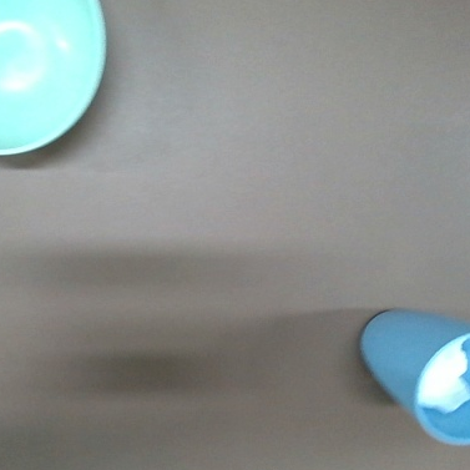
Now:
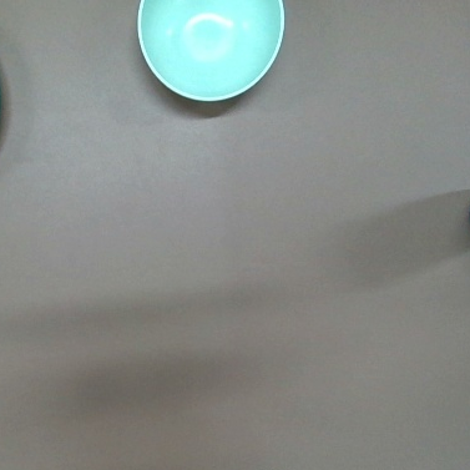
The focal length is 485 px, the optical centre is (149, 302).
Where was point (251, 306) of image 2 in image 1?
[58, 424]
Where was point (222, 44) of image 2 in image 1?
[34, 72]
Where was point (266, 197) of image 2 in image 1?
[87, 288]
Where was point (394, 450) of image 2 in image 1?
out of view
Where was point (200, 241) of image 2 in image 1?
out of view
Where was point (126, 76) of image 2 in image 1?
out of view
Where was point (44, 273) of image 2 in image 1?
out of view
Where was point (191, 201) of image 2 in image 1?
out of view
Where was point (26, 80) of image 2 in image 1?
out of view
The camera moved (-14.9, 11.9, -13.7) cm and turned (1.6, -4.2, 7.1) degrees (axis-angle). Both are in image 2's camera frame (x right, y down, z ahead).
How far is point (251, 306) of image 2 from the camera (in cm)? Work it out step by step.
Match in image 1: (58, 424)
Lens distortion: small
With the camera's turn undone = (58, 424) rotated by (-1.6, 4.2, -7.1) degrees = (110, 445)
Shift in x = 110 - 251 = -141 px
Pixels from centre = 110 - 149 = -39 px
Depth = (focal length × move right - pixels from centre × move ahead) / shift = (485 × (-14.9) - (-39) × (-13.7)) / (-141) = (-7226.5 - 534.3) / (-141) = -7760.8 / (-141) = 55.0 cm
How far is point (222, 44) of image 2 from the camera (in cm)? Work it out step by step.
Match in image 1: (34, 72)
Lens distortion: small
With the camera's turn undone = (34, 72) rotated by (-1.6, 4.2, -7.1) degrees = (46, 105)
Shift in x = 46 - 222 = -176 px
Pixels from centre = 46 - 149 = -103 px
Depth = (focal length × move right - pixels from centre × move ahead) / shift = (485 × (-14.9) - (-103) × (-13.7)) / (-176) = (-7226.5 - 1411.1) / (-176) = -8637.6 / (-176) = 49.1 cm
